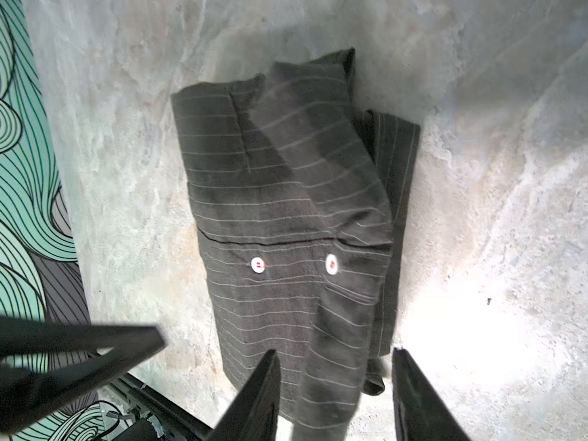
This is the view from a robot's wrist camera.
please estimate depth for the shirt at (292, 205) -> 18.5 cm.
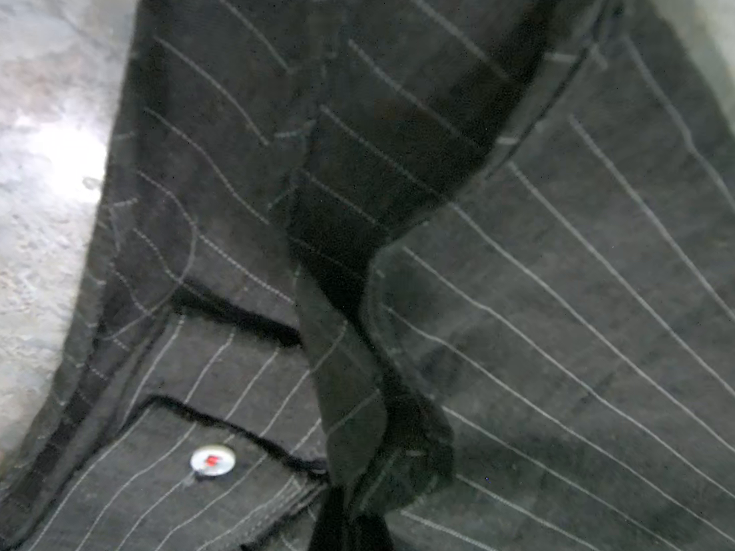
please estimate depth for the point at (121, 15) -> 7.6 cm.
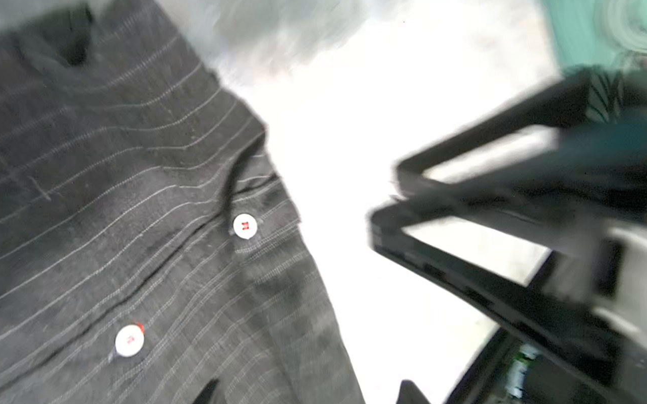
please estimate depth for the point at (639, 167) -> 7.2 cm.
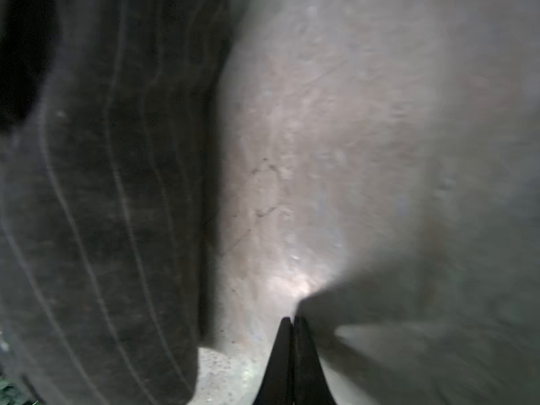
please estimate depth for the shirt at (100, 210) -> 7.3 cm.
